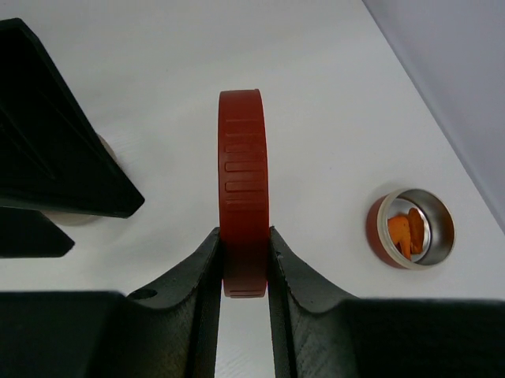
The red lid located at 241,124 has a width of 1.9 centimeters.
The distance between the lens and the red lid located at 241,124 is 12.9 centimeters.
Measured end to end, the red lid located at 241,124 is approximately 9.7 centimeters.
